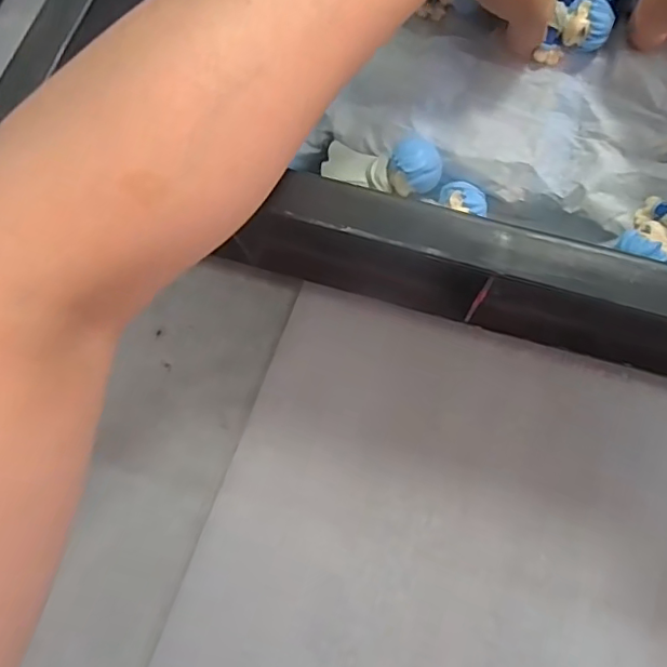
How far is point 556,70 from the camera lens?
0.993 ft

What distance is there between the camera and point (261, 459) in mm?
331

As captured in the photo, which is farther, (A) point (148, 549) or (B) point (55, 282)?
(A) point (148, 549)

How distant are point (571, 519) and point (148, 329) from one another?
9.60 inches

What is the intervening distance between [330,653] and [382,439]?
0.098 m

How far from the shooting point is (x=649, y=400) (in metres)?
0.320

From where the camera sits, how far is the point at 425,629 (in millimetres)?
314

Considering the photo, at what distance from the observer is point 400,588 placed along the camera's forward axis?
12.50 inches

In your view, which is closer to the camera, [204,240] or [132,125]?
[132,125]

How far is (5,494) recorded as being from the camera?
156 millimetres

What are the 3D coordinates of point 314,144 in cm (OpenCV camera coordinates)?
(-1.0, -10.0, 30.4)

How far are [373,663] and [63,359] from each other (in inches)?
8.76

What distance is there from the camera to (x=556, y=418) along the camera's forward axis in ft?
1.063

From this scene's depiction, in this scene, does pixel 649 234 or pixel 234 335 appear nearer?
pixel 649 234

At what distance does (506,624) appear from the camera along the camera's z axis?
12.29 inches

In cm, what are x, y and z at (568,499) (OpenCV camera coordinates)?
(12.1, 8.1, 31.8)

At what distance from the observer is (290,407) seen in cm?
33.5

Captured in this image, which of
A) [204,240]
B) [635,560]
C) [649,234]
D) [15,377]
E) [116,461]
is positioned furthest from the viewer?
[116,461]

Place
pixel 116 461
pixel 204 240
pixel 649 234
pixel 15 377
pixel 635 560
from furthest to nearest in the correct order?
1. pixel 116 461
2. pixel 635 560
3. pixel 649 234
4. pixel 204 240
5. pixel 15 377

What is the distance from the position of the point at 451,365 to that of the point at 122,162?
217 millimetres

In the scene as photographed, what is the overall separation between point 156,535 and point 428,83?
267 mm

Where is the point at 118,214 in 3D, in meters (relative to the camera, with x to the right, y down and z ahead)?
(-0.055, -0.032, 0.160)

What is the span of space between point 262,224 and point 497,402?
0.159 meters
